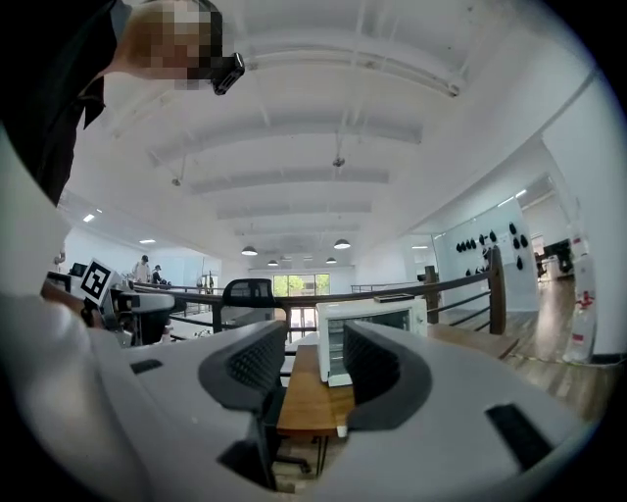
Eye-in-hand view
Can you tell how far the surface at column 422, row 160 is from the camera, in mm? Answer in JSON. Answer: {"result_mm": 2180}
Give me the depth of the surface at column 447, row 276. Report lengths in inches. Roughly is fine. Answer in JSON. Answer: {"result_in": 133}
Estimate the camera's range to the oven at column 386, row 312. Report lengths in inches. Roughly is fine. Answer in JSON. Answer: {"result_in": 18}
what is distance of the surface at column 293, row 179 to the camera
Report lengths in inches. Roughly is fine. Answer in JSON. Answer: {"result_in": 135}
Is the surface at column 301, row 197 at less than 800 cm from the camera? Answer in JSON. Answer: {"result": true}
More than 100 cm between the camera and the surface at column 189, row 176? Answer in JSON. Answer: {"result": true}
